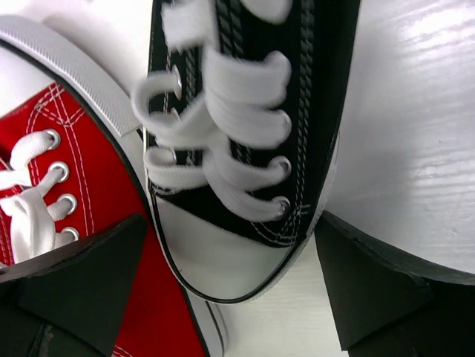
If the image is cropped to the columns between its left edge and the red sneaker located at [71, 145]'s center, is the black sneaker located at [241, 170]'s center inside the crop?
No.
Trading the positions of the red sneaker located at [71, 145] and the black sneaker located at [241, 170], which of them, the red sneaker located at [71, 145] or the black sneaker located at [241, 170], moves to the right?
The red sneaker.
